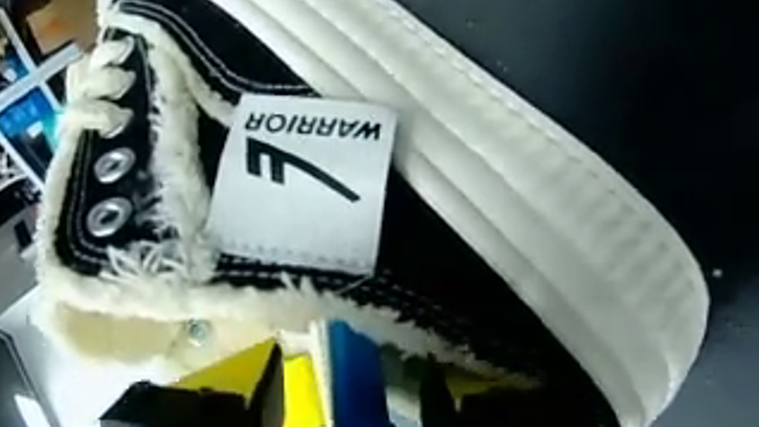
So how far away from us is the white square label in this picture (centimeters)?
Answer:
The camera is 10.2 cm from the white square label.
Can I get the width of the white square label (centimeters)?
Answer:
Looks like 3.6 cm.
From this vantage point, how far off is the shoe (centimeters)?
Answer:
Depth: 9.0 cm.
